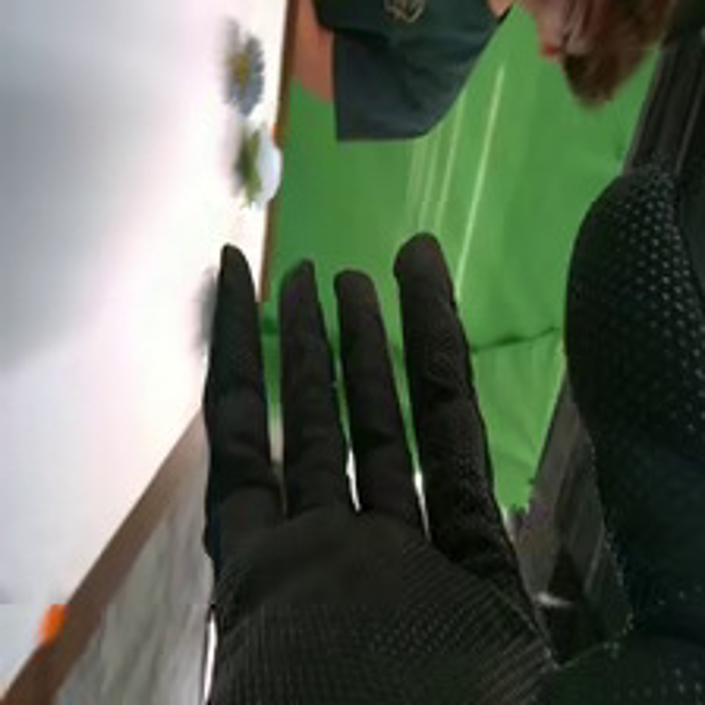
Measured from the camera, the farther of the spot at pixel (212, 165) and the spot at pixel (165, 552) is the spot at pixel (165, 552).
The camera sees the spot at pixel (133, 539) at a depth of 24.9 cm.
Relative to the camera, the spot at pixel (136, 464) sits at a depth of 23.6 cm.
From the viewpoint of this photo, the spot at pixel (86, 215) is 16.4 cm away.
